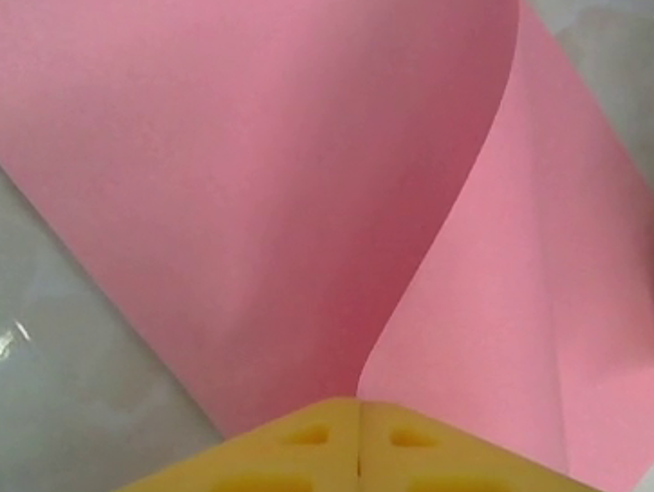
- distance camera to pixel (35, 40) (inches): 4.3
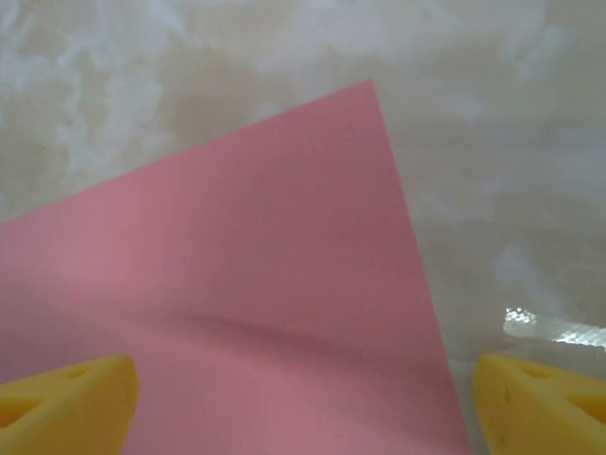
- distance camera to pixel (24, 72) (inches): 6.2
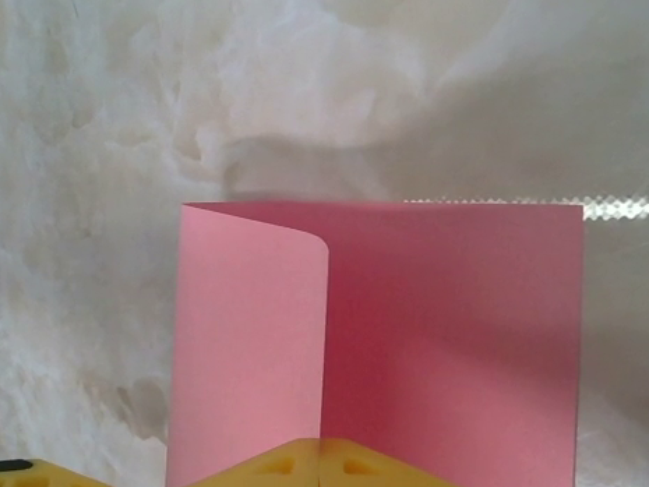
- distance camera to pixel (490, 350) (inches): 3.9
